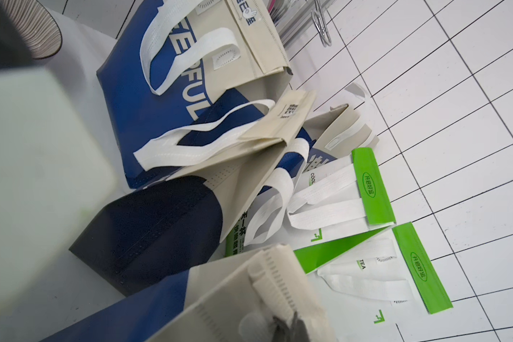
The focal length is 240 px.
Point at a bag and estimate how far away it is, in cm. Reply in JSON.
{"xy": [197, 45], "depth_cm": 25.6}
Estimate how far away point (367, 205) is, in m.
0.299
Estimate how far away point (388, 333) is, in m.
0.522
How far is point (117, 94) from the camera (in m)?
0.315
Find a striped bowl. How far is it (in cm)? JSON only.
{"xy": [30, 17], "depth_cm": 28.2}
